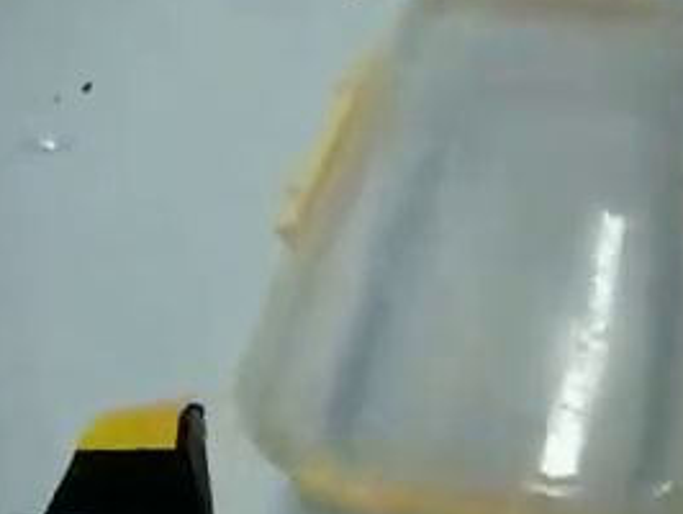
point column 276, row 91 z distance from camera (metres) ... 0.287
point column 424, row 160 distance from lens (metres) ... 0.232
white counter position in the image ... column 70, row 178
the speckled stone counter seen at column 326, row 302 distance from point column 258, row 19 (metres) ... No speckled stone counter in this image
